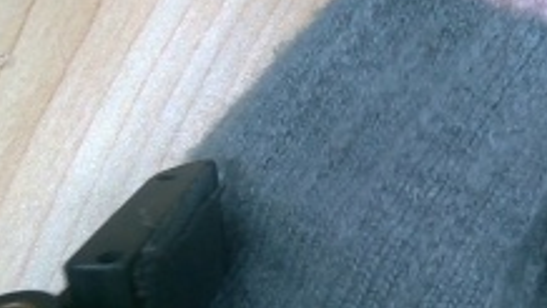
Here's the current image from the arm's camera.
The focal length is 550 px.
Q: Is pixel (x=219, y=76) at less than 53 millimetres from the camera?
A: nope
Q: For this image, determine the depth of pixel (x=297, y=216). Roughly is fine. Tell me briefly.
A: The depth of pixel (x=297, y=216) is 99 millimetres.
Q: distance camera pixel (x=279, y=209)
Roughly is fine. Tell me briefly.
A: In camera coordinates, pixel (x=279, y=209) has a depth of 100 millimetres.
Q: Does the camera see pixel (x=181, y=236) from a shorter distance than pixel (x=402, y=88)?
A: yep
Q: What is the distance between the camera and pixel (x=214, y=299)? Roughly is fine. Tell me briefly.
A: The estimated depth of pixel (x=214, y=299) from the camera is 95 millimetres.
